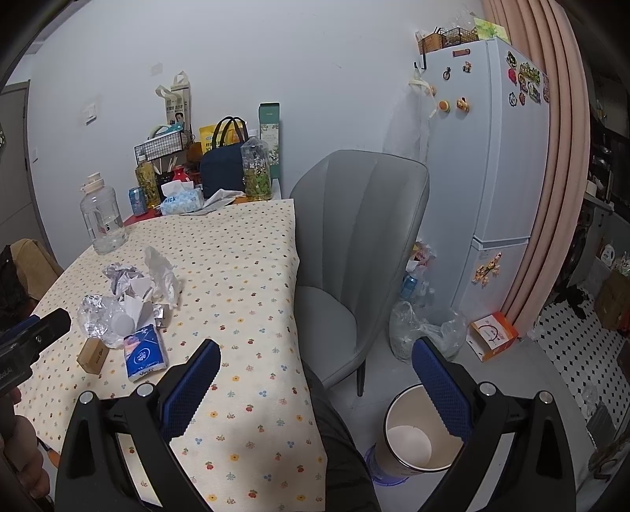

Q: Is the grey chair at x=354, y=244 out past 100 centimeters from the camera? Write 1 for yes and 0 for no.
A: 0
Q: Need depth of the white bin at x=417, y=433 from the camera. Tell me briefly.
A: About 57.1 centimeters from the camera.
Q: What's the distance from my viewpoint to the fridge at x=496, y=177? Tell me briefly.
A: Around 64.0 centimeters.
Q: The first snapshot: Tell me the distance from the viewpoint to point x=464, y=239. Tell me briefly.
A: Its depth is about 89.0 centimeters.
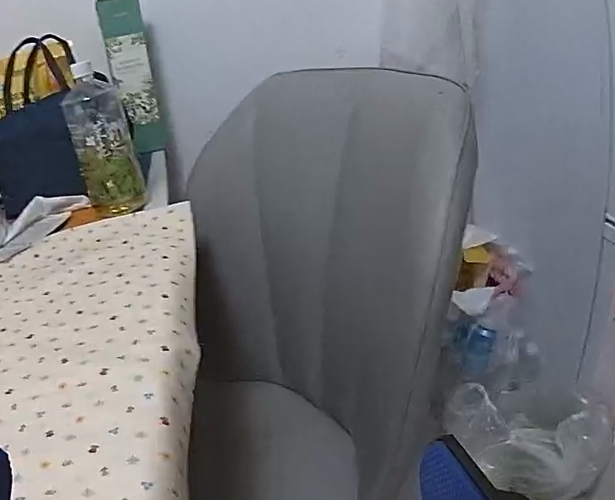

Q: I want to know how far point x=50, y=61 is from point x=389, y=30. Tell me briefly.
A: The distance is about 73.8 centimeters.
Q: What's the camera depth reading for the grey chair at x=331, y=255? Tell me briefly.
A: 66.4 centimeters from the camera.
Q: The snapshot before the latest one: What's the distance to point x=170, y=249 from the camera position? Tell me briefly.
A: Roughly 47.6 centimeters.
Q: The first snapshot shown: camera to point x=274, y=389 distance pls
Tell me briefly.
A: It's about 22.0 centimeters away.
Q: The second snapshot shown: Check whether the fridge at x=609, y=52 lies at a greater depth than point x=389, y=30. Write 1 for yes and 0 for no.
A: 0
